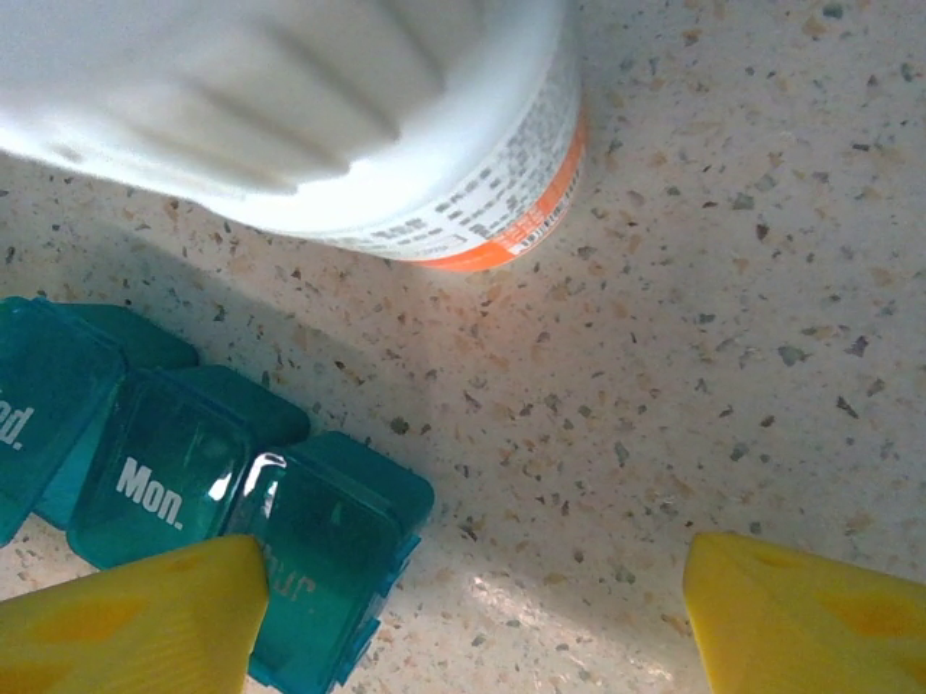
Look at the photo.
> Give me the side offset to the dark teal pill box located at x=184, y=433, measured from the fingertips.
51 mm left.
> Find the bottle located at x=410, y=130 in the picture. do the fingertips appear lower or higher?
Lower.
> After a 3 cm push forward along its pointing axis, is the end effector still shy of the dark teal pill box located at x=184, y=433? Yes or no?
No.
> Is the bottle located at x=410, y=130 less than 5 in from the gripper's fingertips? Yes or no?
Yes.
